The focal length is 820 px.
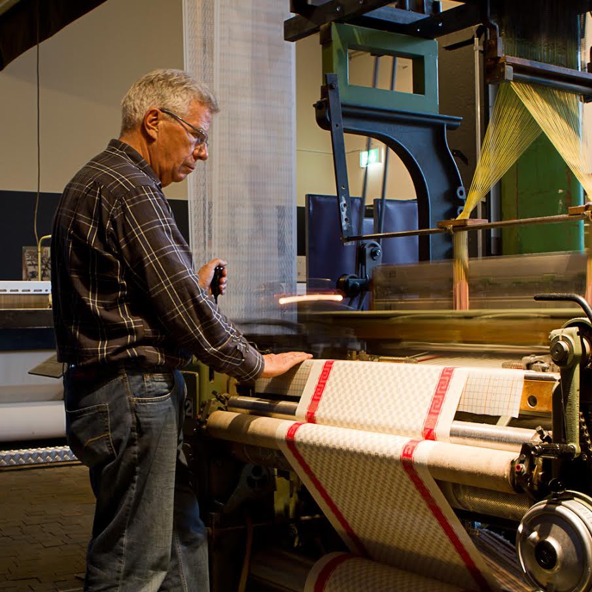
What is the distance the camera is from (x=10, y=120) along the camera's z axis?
729cm

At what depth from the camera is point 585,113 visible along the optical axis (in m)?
2.95

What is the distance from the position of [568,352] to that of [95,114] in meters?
7.15

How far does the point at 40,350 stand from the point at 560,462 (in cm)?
546

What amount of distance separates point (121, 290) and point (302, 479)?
0.56m

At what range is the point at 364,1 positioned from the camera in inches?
90.0

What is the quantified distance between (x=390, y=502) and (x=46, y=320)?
115 inches

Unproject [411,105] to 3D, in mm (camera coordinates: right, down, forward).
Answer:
(366, -604, 2592)

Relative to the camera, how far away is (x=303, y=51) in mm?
8922

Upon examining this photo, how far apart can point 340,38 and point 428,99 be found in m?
0.36

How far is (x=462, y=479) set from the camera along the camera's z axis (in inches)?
53.9

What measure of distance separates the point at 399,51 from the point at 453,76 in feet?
1.47

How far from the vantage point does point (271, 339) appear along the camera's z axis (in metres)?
2.12

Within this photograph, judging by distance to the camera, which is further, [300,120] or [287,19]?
[300,120]

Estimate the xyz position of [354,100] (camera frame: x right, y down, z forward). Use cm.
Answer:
(18, -59, 247)

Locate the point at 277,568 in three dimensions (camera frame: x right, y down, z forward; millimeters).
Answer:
(-47, 675, 2023)

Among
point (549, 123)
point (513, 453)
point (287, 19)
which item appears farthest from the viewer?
point (287, 19)

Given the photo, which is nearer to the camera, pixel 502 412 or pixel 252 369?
pixel 502 412

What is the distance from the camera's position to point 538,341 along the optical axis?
5.38 ft

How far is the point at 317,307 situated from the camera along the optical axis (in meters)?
2.36

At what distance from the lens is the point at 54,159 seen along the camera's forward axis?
750 cm

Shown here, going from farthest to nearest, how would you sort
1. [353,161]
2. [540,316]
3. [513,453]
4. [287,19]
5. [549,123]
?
1. [353,161]
2. [287,19]
3. [549,123]
4. [540,316]
5. [513,453]

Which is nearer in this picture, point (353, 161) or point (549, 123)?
point (549, 123)
